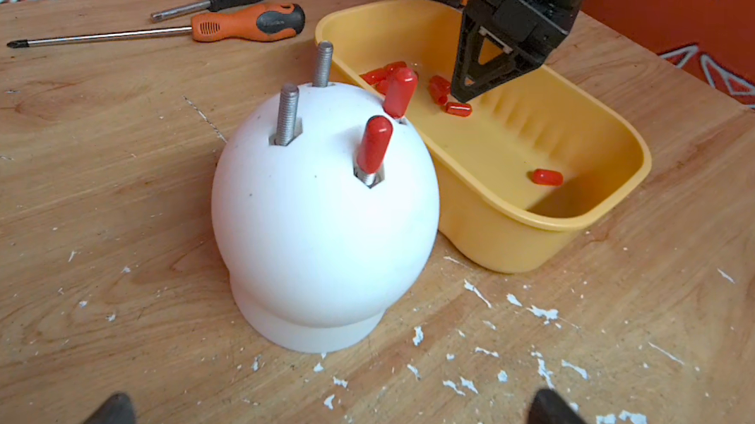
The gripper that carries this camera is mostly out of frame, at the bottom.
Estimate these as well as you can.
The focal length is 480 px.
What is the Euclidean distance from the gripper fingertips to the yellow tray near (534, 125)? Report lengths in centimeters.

around 37.0 centimeters

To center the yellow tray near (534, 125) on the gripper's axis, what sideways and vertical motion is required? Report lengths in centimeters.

17.9 centimeters right, then 8.4 centimeters down

